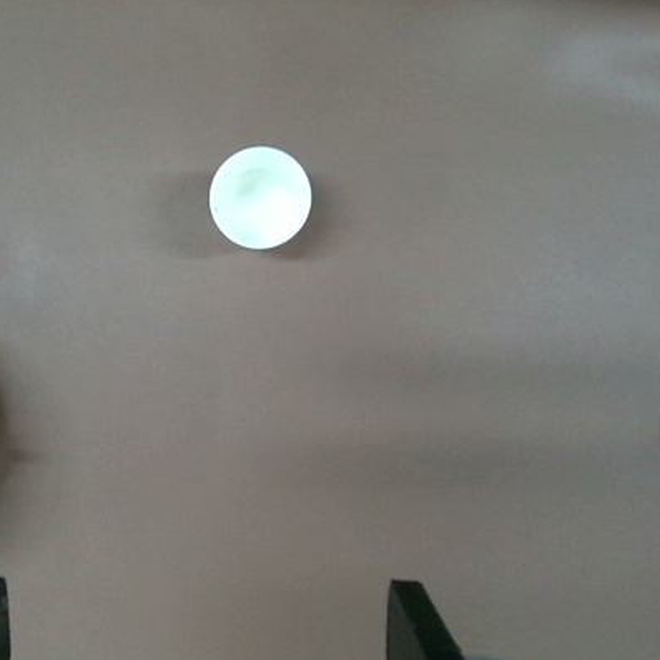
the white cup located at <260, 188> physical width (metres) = 0.080
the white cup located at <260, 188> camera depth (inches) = 20.6
